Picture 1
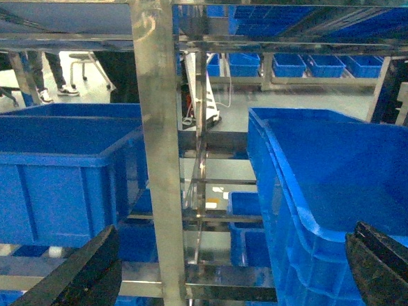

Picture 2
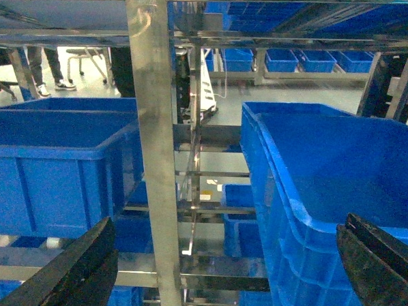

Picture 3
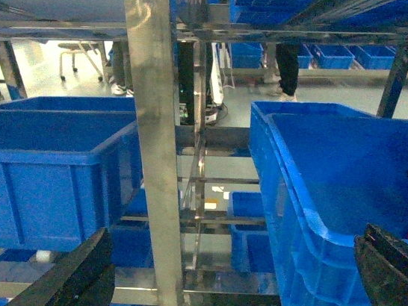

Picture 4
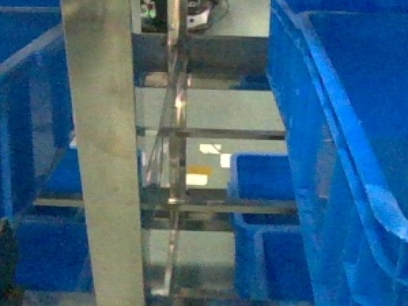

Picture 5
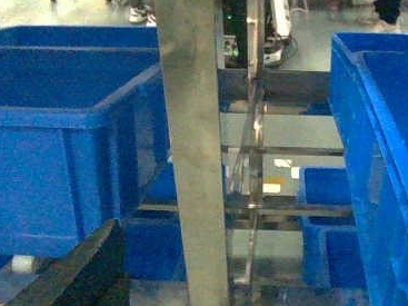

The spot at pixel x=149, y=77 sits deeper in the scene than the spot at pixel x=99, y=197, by 8.5 centimeters.
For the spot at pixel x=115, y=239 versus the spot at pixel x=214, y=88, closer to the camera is the spot at pixel x=115, y=239.
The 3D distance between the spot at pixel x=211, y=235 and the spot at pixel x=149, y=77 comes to 26.3 centimeters.
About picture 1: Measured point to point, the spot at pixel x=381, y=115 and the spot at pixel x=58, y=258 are 100.6 centimeters apart.
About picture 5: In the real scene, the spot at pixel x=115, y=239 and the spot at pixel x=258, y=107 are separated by 95.9 centimeters, point to point.
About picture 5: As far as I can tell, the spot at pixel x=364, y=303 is 44.0 centimeters from the camera.
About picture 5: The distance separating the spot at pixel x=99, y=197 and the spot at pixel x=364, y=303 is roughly 29.2 centimeters.
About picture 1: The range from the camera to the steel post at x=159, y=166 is 33.0 centimeters.
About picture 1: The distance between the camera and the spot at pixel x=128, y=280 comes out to 43.5 centimeters.
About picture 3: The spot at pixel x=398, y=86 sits 98.6 centimeters from the camera.
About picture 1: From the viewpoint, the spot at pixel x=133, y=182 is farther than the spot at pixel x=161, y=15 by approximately 33.5 centimeters.
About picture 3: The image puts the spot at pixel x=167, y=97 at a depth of 29.6 centimeters.
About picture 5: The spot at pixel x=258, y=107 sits 103.9 centimeters from the camera.
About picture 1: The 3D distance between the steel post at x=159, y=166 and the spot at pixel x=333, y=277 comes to 22.2 centimeters.
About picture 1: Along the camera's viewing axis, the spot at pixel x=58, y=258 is 47.6 centimeters out.
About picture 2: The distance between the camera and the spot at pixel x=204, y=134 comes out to 114.1 centimeters.
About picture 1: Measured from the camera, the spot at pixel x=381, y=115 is 92.9 centimeters away.
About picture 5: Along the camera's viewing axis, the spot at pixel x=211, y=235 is 39.0 centimeters out.
